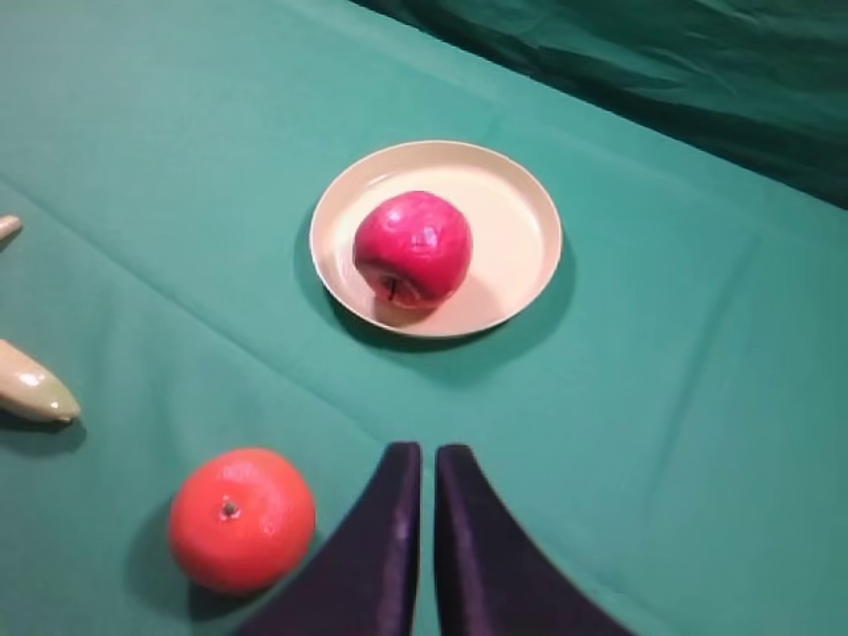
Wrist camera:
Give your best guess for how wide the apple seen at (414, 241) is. roughly 3.1 inches
